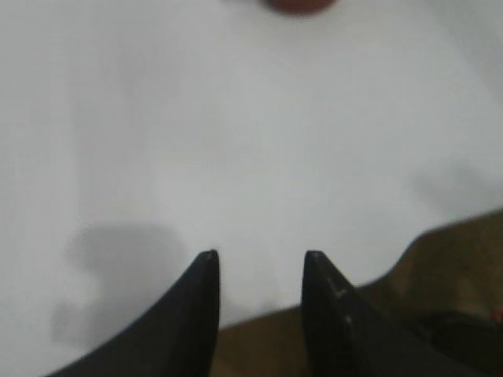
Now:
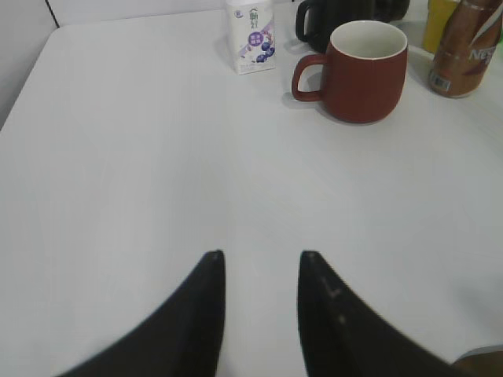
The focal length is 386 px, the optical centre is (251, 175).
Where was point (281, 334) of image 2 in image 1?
[253, 266]
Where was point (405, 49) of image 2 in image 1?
out of view
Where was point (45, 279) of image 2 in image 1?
[7, 249]
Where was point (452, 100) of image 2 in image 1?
out of view
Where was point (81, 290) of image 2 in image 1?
[47, 255]
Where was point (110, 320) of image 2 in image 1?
[85, 279]
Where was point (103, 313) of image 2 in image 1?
[76, 274]
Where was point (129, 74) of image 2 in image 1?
out of view
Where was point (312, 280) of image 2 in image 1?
on the gripper
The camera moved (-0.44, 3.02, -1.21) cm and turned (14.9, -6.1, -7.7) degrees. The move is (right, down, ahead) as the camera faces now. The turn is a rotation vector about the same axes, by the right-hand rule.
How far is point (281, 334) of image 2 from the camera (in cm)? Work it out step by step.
Match in image 1: (253, 266)
Lens distortion: small
Corrected for the turn = (253, 266) rotated by (-14.9, 6.1, 7.7) degrees = (276, 384)
Parallax in y = 384 − 334 = 50 px
Pixels from centre = 384 − 175 = 209 px
Depth = (focal length × move down − pixels from centre × move ahead) / parallax = (386 × 3.02 − 209 × (-1.21)) / 50 = (1165.72 − (-252.89)) / 50 = 1418.61 / 50 = 28.4 cm
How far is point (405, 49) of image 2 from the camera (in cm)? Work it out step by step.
Match in image 1: out of view, so can't triangulate
Estimated depth ≈ 38.7 cm
